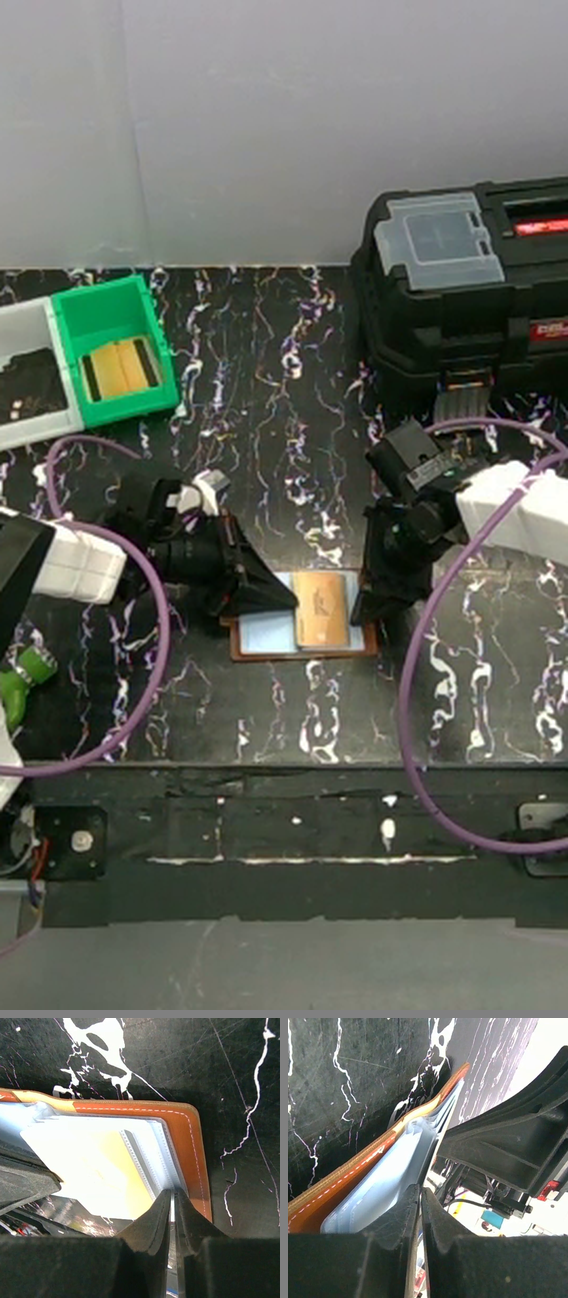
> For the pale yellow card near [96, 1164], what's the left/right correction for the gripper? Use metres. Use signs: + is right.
-0.041
